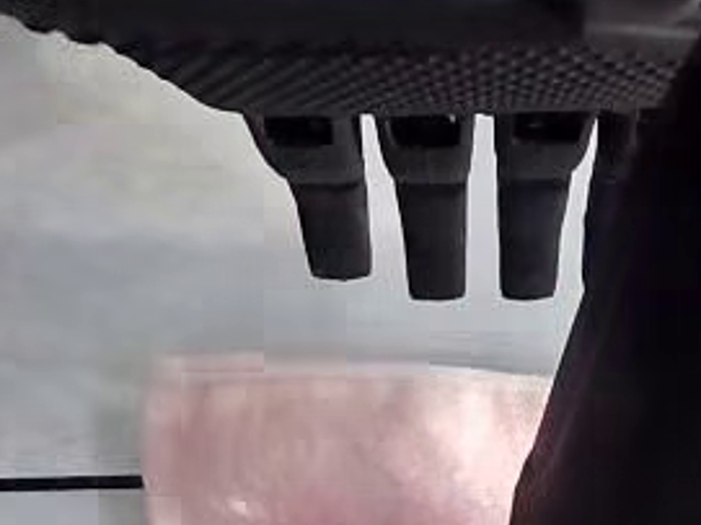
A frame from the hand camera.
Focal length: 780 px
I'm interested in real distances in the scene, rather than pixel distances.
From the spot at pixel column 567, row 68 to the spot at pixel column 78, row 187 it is 35.4 centimetres.
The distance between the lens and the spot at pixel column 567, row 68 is 6.7 centimetres.
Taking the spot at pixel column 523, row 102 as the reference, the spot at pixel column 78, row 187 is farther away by 31.7 centimetres.
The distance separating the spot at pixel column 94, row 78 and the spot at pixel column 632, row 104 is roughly 36.0 centimetres.
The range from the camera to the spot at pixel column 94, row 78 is 40.3 centimetres.
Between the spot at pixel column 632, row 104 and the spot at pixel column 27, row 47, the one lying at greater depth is the spot at pixel column 27, row 47.
